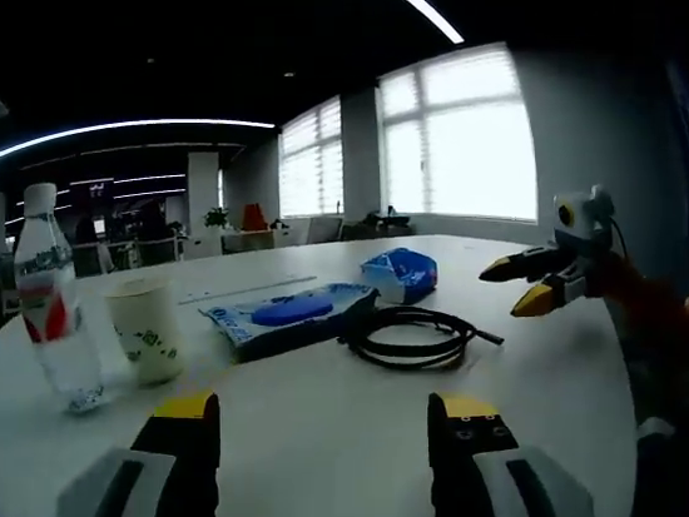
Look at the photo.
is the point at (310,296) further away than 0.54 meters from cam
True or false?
False
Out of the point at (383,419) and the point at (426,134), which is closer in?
The point at (383,419)
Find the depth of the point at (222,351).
0.24 meters
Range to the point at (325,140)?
3.72 meters
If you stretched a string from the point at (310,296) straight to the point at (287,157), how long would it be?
4.68 meters
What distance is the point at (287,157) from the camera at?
4.54 meters
